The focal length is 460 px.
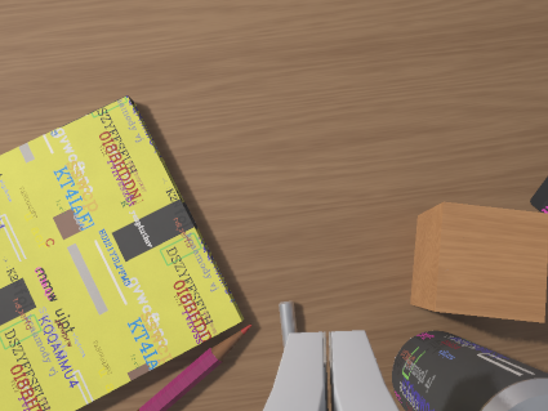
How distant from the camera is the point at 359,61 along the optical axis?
0.293 m

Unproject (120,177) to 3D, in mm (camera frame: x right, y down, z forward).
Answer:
(-88, -16, 281)

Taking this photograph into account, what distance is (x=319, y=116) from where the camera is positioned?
28.9 cm

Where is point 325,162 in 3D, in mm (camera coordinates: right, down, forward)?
(33, -26, 285)

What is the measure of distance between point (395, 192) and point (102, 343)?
0.628 ft

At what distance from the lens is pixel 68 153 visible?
28.5 cm

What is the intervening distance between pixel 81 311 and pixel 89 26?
0.177 metres

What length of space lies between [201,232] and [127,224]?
0.138 feet

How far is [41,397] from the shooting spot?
26.5 cm

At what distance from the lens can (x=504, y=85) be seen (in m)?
0.284

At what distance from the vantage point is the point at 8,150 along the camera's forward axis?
300 mm

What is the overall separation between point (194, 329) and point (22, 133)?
161 mm

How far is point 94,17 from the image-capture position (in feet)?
1.016

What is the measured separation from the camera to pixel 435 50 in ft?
0.953
